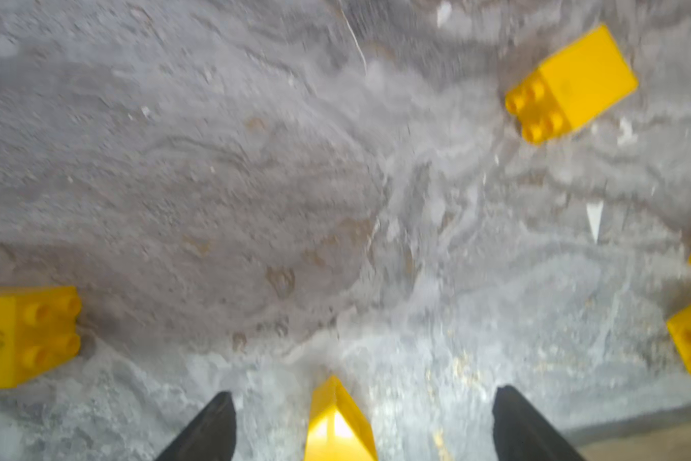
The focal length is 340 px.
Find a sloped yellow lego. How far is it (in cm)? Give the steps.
Location: (338, 442)
Edges: (306, 440), (376, 451)
Size in pixels = sqrt((376 - 306)^2 + (451 - 440)^2) = 71 px
True size ≈ 2.9 cm
Distance = focal length * true size / size in pixels = 340 * 2.9 / 71 = 13.9 cm
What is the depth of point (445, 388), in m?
0.174
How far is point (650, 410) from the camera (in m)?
0.183
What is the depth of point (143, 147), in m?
0.167
